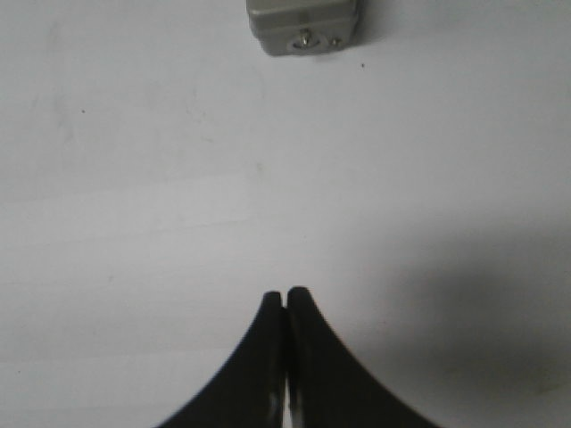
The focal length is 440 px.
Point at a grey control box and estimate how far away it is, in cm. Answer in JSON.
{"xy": [294, 27], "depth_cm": 24.2}
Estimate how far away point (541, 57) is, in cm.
26.0
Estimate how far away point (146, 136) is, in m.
0.286
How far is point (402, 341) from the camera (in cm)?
25.4
